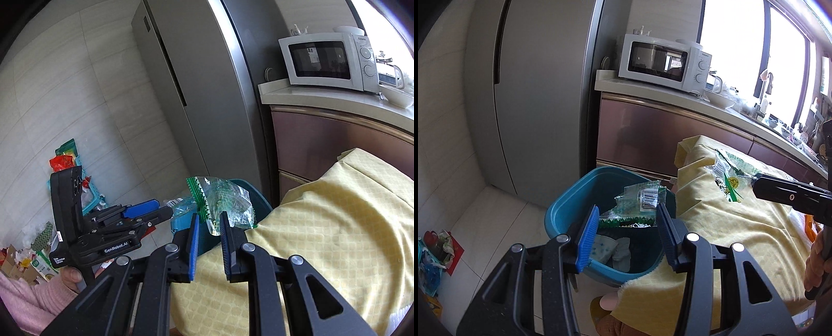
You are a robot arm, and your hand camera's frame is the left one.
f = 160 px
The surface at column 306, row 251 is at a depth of 14.7 cm.
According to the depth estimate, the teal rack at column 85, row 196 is 92.2 cm from the camera.
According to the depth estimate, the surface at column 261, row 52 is 51.4 cm from the camera.
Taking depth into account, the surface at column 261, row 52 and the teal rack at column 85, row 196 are 141.1 cm apart.
